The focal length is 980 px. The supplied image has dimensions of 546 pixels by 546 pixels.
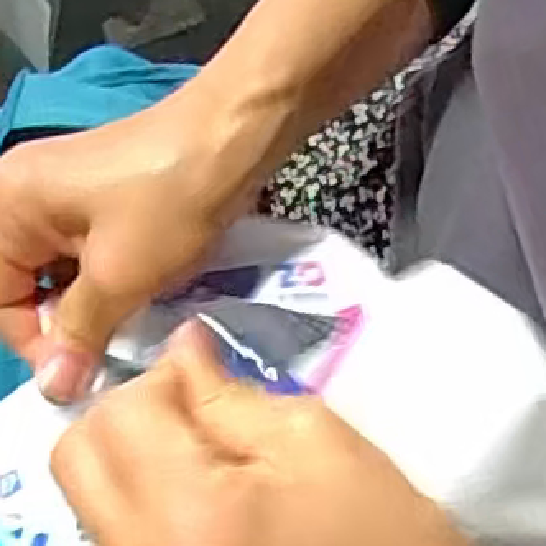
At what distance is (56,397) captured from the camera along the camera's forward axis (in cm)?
33.8

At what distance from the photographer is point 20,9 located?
2.913 feet

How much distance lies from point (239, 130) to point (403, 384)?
94 millimetres

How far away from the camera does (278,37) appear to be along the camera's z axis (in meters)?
0.327

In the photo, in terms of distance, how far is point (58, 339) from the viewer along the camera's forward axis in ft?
1.112

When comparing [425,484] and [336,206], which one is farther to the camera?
[336,206]

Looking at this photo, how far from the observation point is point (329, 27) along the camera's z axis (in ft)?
1.071

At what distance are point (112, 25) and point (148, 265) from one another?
81.2cm

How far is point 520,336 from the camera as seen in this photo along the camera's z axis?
29.4 centimetres

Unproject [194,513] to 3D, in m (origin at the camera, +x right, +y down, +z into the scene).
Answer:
(-0.019, 0.056, 0.242)

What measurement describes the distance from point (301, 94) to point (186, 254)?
67mm

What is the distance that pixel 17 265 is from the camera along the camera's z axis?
33.4 cm

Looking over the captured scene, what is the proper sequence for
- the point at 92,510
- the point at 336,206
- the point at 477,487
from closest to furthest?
the point at 92,510
the point at 477,487
the point at 336,206

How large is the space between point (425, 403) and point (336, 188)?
0.171 m

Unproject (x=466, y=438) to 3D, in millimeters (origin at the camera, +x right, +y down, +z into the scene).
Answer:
(54, 46, 299)

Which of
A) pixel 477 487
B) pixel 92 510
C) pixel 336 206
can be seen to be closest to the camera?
pixel 92 510

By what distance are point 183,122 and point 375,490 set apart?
0.137m

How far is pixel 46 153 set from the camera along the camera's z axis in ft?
1.086

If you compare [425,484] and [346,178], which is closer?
[425,484]

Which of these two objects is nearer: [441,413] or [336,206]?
[441,413]

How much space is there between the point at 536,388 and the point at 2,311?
0.572 ft

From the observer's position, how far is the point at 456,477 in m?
0.300

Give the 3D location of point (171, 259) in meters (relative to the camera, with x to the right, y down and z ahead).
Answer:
(-0.033, -0.005, 0.320)
